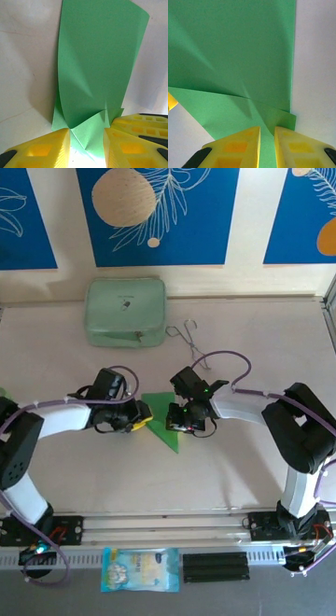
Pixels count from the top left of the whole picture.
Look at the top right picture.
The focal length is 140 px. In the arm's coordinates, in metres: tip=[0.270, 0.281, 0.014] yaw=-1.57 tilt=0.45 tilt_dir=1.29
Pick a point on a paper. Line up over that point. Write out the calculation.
Paper: at (225, 52)
Where the gripper would land: (269, 131)
Offset right in the image ≈ -0.032 m
Offset up in the image ≈ 0.052 m
Image right, in the arm's axes = (cos(yaw), sin(yaw)) = (cos(-1.57), sin(-1.57)) = (0.001, -1.000)
Image up, in the arm's axes = (-sin(yaw), cos(yaw)) = (1.000, 0.001)
Move = offset right × image right + offset up × image up = -0.032 × (0.001, -1.000) + 0.052 × (1.000, 0.001) = (0.052, 0.032) m
Target = tip + move = (0.270, 0.281) + (0.052, 0.032) = (0.322, 0.313) m
Distance to move = √(0.052² + 0.032²) = 0.061 m
Already lined up (within 0.02 m)? 0.061 ≥ 0.02, so no
